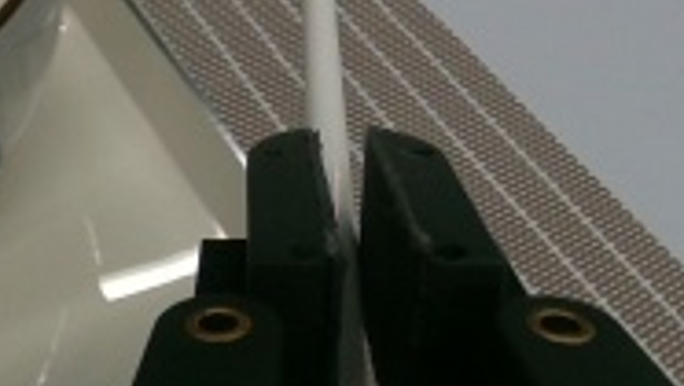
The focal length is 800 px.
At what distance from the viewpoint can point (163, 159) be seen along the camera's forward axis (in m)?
0.19

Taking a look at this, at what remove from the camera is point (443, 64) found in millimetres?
226

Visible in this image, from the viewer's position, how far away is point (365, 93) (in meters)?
0.21

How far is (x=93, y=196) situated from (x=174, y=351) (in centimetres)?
12.2

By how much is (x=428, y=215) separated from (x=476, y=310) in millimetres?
11

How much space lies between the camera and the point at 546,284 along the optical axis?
0.620 feet

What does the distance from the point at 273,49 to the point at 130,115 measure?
1.81 inches

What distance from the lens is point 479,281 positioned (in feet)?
0.26

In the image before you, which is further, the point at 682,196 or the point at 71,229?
the point at 682,196

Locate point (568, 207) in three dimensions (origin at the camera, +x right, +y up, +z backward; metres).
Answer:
(0.055, -0.003, -0.204)

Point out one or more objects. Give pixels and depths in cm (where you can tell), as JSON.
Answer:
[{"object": "white chopstick", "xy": [318, 12]}, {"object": "square white plate", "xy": [97, 233], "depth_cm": 17.4}]

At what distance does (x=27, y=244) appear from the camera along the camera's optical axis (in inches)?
6.68

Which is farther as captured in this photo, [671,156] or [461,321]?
[671,156]

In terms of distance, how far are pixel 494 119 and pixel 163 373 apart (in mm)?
165

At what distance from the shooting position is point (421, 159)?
9.6cm

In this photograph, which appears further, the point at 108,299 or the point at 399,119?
the point at 399,119

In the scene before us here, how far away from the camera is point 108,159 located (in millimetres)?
186

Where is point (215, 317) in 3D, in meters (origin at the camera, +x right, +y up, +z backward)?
(-0.011, -0.011, -0.072)
